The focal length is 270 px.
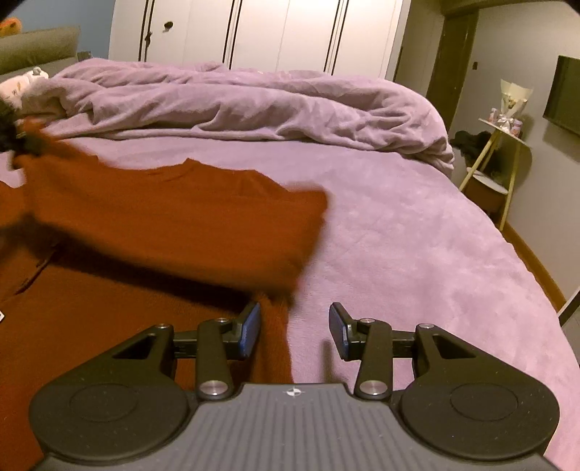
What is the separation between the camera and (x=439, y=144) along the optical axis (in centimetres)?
60.0

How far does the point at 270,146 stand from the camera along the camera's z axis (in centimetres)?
51.7

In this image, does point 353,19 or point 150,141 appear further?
point 353,19

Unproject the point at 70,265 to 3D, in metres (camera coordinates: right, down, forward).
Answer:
(-0.192, 0.019, 0.174)

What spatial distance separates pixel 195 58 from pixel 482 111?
2.681 m

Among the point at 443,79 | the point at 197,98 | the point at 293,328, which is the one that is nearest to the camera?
the point at 293,328

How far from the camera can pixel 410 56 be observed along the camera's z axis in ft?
9.501

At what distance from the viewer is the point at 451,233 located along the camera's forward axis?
1.094 ft

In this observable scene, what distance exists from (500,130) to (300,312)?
1.995m

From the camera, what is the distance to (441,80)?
2742mm

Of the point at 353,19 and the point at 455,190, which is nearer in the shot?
the point at 455,190

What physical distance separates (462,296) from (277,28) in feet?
7.294

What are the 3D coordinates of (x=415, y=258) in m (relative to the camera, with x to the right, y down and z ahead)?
(0.133, 0.015, 0.274)

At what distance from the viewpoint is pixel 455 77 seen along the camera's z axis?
239.9 cm

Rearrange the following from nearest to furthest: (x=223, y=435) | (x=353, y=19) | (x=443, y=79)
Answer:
(x=223, y=435) → (x=353, y=19) → (x=443, y=79)

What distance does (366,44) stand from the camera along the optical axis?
5.358 ft

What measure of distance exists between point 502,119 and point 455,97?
1.474 metres

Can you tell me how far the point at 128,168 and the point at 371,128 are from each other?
53.5 cm

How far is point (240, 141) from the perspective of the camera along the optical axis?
537mm

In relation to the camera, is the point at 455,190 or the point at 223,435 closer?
the point at 223,435

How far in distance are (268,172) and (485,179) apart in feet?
6.637

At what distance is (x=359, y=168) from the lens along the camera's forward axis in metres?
0.463

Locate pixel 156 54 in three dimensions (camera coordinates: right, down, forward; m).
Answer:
(-1.180, -1.635, 1.679)
